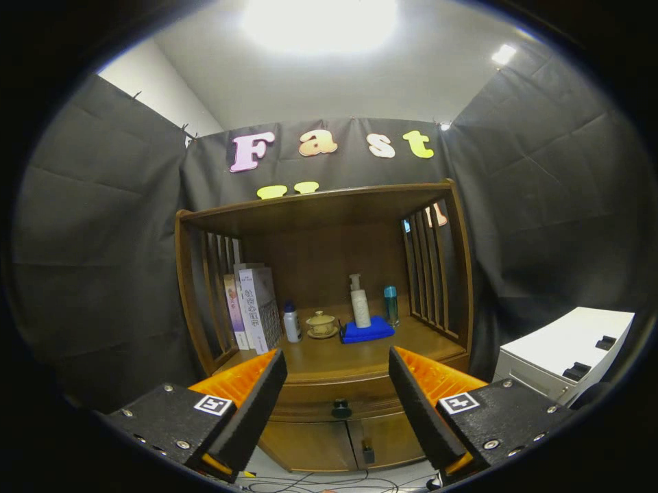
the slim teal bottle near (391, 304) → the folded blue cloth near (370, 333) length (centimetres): 11.6
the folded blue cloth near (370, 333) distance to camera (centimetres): 52.0
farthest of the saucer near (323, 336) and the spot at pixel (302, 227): spot at pixel (302, 227)
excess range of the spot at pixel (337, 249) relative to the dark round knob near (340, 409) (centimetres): 38.7
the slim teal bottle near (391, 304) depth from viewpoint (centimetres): 58.6
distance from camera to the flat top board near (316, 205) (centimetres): 41.5
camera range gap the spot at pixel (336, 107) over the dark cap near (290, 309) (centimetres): 155.4
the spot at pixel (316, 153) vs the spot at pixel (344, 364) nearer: spot at pixel (344, 364)
